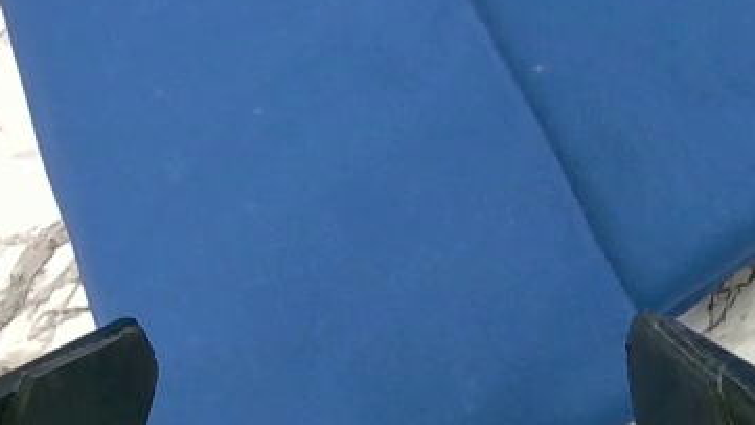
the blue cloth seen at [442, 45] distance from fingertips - 12 centimetres
